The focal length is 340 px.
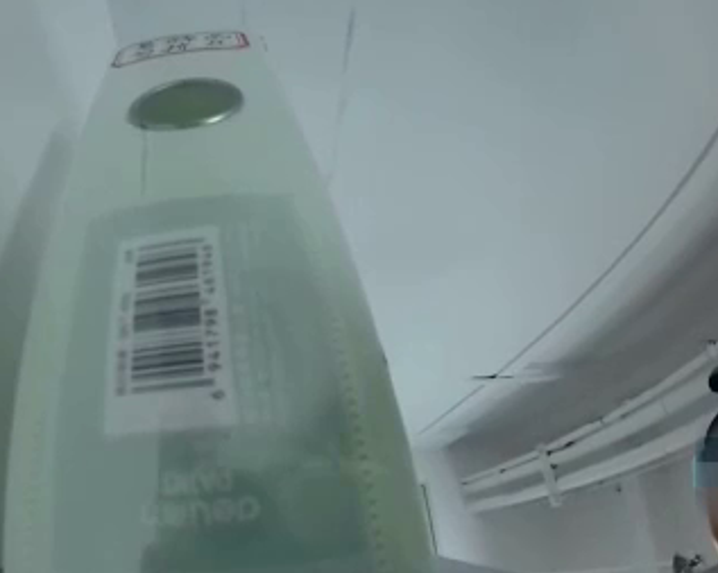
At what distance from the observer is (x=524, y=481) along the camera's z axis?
1.980m

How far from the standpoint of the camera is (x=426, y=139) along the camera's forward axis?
704 millimetres

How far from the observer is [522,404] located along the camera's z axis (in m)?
2.077

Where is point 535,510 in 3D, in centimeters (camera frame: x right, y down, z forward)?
(157.6, 167.4, 246.7)

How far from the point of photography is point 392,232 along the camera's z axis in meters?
0.860

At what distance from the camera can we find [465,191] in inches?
32.38

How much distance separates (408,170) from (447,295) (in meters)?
0.467

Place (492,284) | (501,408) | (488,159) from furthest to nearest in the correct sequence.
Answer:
1. (501,408)
2. (492,284)
3. (488,159)

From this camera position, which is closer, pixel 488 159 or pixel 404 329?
pixel 488 159

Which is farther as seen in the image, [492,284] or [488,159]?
[492,284]

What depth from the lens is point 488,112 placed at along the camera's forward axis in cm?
68.9

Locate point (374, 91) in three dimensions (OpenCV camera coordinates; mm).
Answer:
(43, -337, 608)

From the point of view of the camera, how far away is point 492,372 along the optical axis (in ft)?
5.271

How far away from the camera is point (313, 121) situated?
614 millimetres

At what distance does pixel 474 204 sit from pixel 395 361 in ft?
2.169

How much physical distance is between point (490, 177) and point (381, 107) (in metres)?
0.310

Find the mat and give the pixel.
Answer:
[207, 481]

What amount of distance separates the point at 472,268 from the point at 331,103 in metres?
0.615
